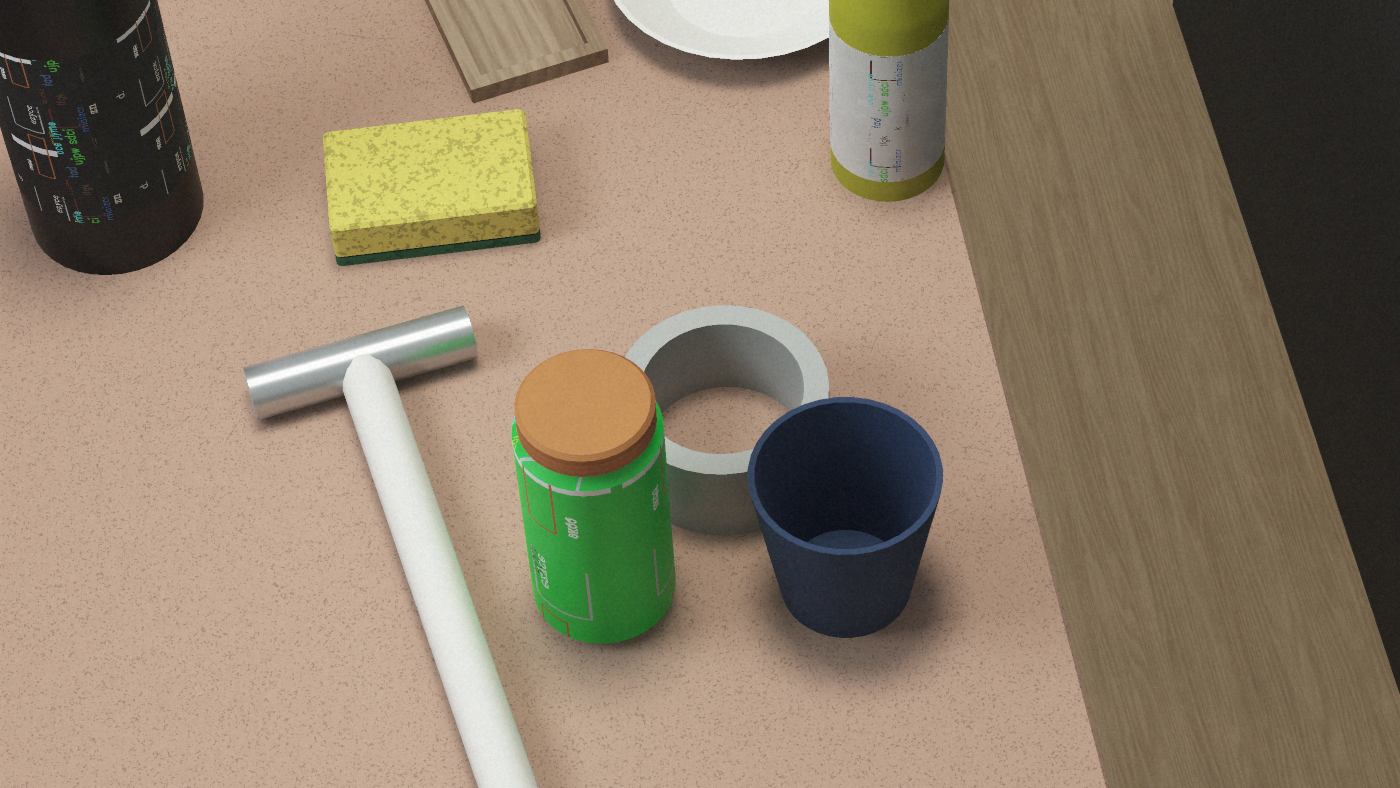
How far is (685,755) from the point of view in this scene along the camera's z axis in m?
1.46

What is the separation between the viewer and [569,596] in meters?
1.47

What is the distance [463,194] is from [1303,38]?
0.87m

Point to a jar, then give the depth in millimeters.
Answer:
(594,495), 1405 millimeters

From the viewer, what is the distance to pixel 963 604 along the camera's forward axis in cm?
150.8

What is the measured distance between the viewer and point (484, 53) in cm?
172.7

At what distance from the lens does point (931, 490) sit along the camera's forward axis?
1458 millimetres

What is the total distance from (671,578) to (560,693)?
0.07 m

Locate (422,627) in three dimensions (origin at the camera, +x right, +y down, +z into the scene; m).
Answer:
(-0.127, 0.107, 1.512)

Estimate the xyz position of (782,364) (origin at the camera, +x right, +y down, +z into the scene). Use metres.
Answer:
(0.039, -0.014, 1.556)

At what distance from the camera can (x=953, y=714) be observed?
147.2 centimetres

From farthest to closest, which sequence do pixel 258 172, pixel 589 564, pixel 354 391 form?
1. pixel 258 172
2. pixel 354 391
3. pixel 589 564

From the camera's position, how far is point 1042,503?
240.4cm

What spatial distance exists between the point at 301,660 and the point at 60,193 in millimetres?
272

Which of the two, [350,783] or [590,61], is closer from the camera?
[350,783]

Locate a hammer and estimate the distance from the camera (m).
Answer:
(412, 510), 1.521 m

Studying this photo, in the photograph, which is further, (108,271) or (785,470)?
(108,271)

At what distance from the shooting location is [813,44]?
1696 mm

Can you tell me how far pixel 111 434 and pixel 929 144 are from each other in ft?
1.39
